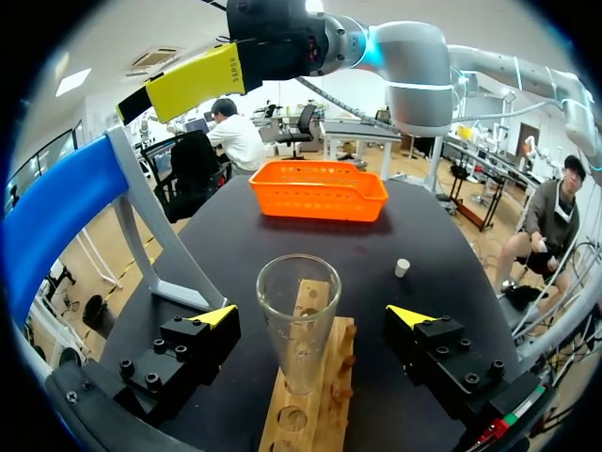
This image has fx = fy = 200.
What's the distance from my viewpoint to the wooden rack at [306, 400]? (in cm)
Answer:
It's roughly 10.8 centimeters from the lens.
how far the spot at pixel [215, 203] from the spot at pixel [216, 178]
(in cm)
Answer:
Around 70.0 centimeters, point to point.
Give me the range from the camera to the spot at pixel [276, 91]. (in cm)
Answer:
About 401.7 centimeters from the camera.
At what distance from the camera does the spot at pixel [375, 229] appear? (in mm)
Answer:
Close to 411 millimeters.
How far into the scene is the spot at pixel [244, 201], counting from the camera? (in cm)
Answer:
About 51.2 centimeters from the camera.
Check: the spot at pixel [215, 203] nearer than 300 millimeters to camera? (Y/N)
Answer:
N
